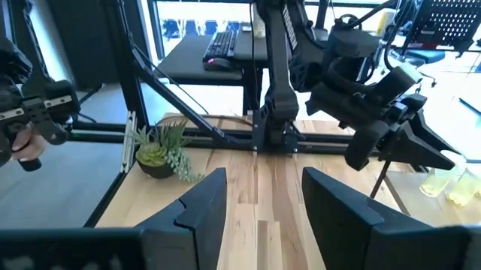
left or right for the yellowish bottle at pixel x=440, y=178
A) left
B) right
B) right

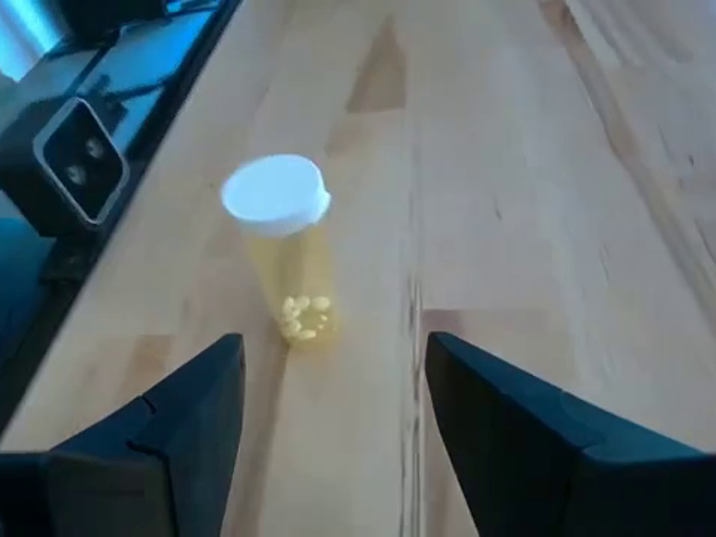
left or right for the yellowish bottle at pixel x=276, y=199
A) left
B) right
A) left

